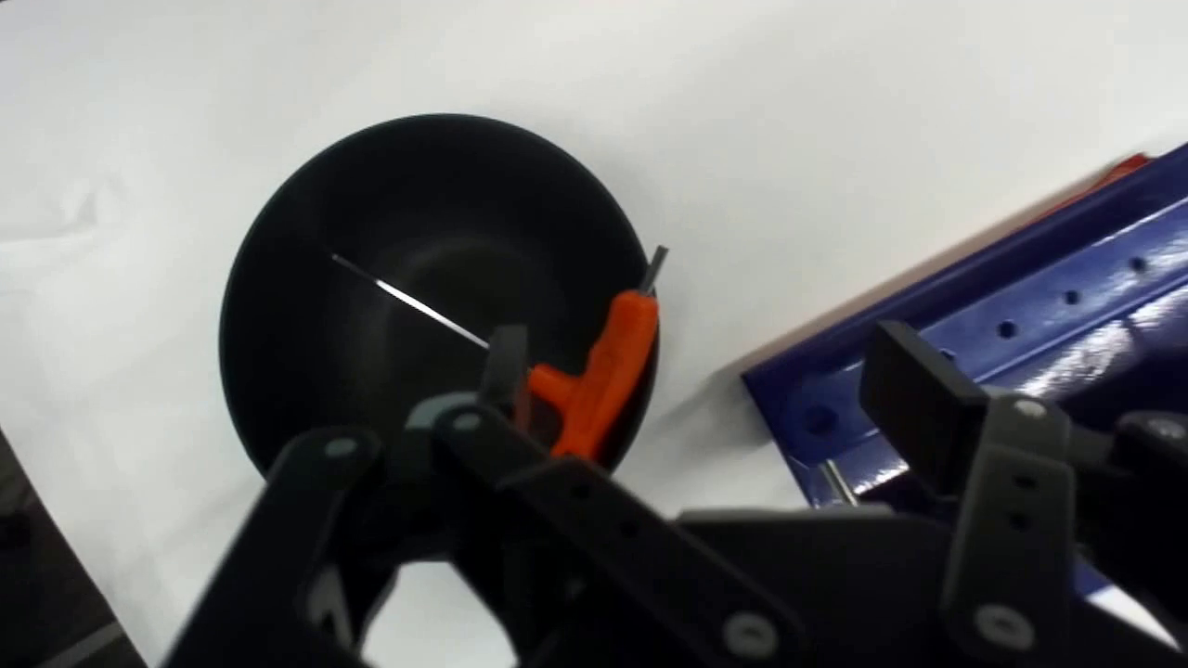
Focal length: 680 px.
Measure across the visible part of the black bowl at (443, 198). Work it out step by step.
Real span ≈ 17.0 cm
Edge pixels: (220, 349), (610, 197)
Apparent span = √((610 - 220)² + (349 - 197)²) = 419 px
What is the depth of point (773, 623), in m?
0.067
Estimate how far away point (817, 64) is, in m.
0.322
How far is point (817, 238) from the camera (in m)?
0.315
